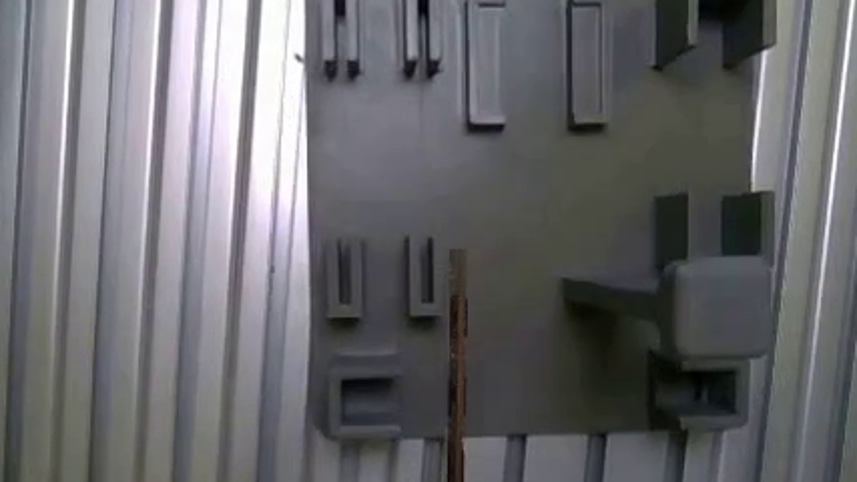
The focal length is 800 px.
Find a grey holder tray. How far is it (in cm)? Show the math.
Position in the image: (544, 121)
Opposite edges: (310, 201), (769, 201)
Apparent span = 769 - 310 = 459 px
True span ≈ 19.9 cm
Depth = focal length × true span / apparent span = 800 × 19.9 / 459 = 34.7 cm
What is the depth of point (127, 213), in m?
0.363
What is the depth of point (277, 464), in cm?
37.4
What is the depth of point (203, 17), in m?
0.360
